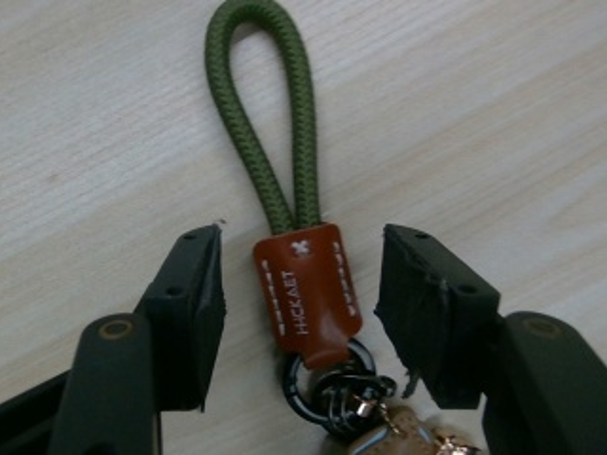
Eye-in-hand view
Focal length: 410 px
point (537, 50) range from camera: 13.0 centimetres
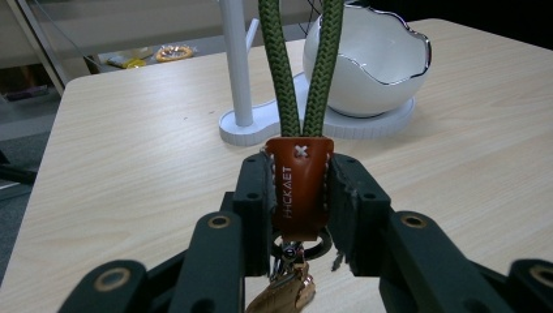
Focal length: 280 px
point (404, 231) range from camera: 6.6 centimetres
